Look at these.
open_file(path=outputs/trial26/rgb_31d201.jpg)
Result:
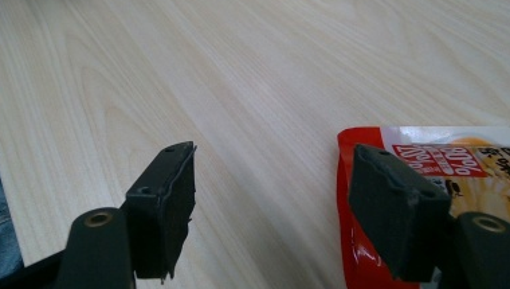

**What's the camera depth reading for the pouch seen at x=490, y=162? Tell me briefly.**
Close to 125 mm.

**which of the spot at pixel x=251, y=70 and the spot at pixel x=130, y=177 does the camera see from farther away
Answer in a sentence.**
The more distant is the spot at pixel x=251, y=70.

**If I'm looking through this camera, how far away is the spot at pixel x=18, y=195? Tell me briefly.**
153 mm, roughly.

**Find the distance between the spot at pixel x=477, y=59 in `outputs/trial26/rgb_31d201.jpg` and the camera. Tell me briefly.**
172 mm, roughly.

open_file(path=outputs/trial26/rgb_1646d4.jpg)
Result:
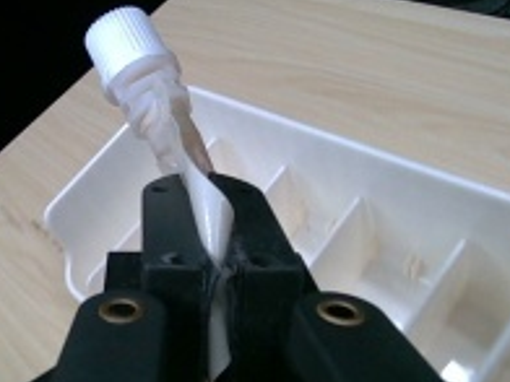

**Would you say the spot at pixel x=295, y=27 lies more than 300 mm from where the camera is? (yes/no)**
yes

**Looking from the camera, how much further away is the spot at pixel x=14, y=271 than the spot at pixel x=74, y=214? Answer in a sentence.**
My estimate is 88 mm.

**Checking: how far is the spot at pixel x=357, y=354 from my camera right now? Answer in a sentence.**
It's roughly 67 mm from the lens.

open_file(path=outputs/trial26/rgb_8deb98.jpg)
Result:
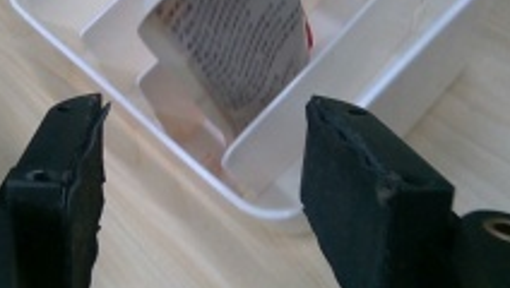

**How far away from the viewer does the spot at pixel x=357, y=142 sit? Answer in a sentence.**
I'd say 86 mm.

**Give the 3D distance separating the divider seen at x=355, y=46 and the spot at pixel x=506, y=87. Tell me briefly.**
Approximately 80 mm.

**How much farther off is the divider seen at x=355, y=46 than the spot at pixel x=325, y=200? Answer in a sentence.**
That's about 132 mm.

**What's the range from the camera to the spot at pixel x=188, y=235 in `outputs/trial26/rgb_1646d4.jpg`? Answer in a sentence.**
Its depth is about 88 mm.

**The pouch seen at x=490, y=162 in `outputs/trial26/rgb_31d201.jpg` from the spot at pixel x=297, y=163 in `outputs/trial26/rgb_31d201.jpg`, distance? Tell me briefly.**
81 mm

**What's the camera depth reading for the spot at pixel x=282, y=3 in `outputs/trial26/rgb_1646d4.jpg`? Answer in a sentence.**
It's roughly 540 mm from the lens.

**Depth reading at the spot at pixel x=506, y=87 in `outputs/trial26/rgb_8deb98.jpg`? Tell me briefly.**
261 mm, roughly.

